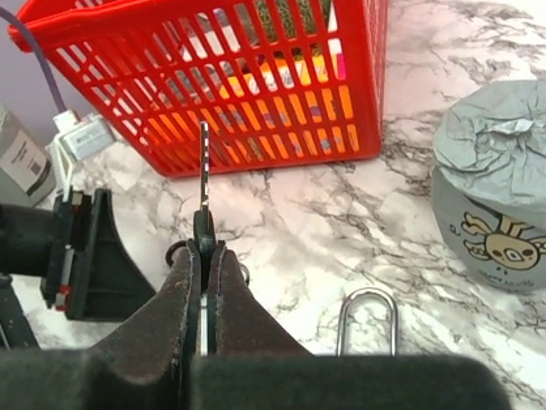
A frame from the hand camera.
Compare the spot at (439, 394) with the spot at (45, 268): which one is closer to the camera?
(A) the spot at (45, 268)
(B) the spot at (439, 394)
(B)
Camera distance of the spot at (191, 16)?
(A) 0.387 m
(B) 0.114 m
(C) 0.210 m
(A)
The spot at (439, 394) to the spot at (358, 231), how far?
(A) 0.448 m
(B) 0.216 m
(C) 1.935 m
(D) 0.931 m
(A)
hey which is further back, the spot at (486, 317) or the spot at (311, 240)
(A) the spot at (486, 317)
(B) the spot at (311, 240)
(B)
please estimate depth for the spot at (341, 272)
(A) 0.455 m
(B) 0.209 m
(A)
